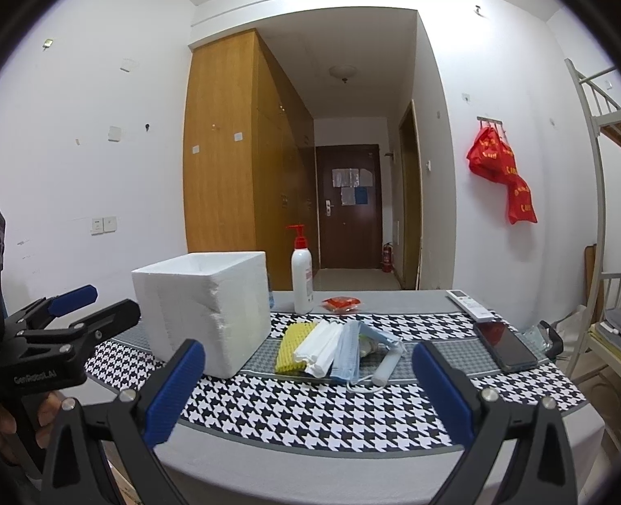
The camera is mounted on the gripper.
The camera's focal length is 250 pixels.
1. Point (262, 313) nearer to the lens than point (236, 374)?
Nope
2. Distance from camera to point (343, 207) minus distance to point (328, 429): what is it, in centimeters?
Approximately 376 centimetres
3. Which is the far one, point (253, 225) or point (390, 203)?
Point (390, 203)
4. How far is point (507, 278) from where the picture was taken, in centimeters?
Approximately 123 centimetres
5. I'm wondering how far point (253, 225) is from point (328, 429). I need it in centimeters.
Approximately 151 centimetres
